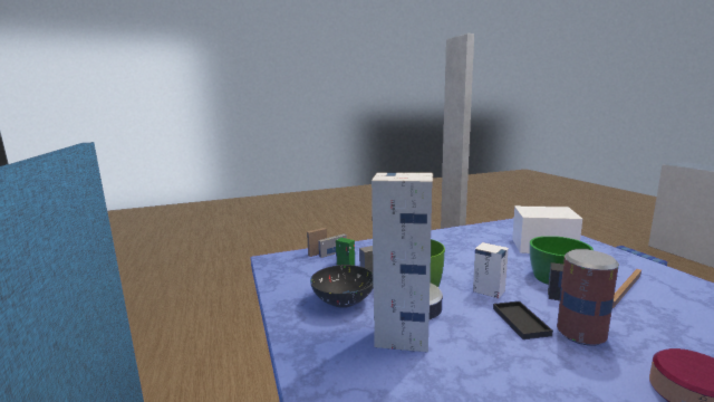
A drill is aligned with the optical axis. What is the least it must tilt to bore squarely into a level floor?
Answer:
around 76°
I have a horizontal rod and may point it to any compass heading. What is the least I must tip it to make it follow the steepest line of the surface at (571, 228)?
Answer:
around 90°
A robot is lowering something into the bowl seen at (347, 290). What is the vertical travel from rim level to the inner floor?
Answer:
around 4cm
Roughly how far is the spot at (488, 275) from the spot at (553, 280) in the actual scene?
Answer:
around 11cm
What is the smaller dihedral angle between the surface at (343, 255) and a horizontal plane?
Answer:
around 90°
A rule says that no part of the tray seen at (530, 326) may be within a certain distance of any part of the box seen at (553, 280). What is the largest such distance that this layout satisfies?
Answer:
around 6cm
